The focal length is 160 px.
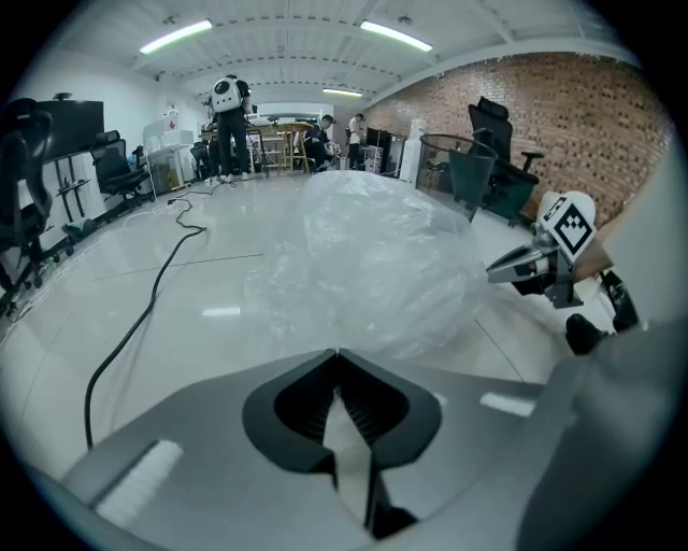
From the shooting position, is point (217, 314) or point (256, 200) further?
point (256, 200)

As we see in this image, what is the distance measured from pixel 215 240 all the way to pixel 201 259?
0.096 metres

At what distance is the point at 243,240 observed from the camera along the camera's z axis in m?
0.354

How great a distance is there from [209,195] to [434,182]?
1453 millimetres

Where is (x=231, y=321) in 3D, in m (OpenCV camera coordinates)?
(-0.132, 0.059, 0.174)

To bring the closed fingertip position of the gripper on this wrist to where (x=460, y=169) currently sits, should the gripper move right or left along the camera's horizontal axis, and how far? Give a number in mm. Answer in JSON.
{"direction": "right", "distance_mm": 286}

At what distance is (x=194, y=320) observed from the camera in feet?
0.546

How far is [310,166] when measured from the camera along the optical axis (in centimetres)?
265.4

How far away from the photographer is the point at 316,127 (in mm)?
2174

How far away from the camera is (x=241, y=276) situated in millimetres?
247

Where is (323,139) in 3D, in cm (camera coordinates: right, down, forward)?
(-27.9, -231.7, 232.3)

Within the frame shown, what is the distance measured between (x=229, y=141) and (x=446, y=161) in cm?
247.9

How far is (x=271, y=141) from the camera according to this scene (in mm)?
4101

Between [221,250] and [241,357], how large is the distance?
0.898 feet

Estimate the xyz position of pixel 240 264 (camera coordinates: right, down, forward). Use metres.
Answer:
(-0.184, -0.018, 0.274)

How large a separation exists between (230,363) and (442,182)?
1.776 feet

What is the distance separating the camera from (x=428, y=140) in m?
0.320

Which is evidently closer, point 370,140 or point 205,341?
point 205,341

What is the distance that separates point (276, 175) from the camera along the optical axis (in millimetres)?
2133

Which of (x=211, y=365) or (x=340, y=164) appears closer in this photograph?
(x=211, y=365)

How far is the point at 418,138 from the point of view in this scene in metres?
2.368

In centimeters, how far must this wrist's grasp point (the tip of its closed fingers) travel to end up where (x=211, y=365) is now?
14.3

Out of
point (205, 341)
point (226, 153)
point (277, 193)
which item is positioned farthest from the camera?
point (226, 153)

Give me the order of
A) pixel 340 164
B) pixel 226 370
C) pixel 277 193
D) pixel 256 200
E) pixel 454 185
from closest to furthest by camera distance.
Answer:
1. pixel 226 370
2. pixel 454 185
3. pixel 256 200
4. pixel 277 193
5. pixel 340 164

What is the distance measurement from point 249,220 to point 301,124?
205.2 cm

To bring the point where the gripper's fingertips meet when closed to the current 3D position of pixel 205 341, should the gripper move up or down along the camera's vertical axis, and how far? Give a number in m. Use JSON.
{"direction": "down", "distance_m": 0.024}

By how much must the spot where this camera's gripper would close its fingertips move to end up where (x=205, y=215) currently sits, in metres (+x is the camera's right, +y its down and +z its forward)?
(-0.554, -0.291, 0.425)
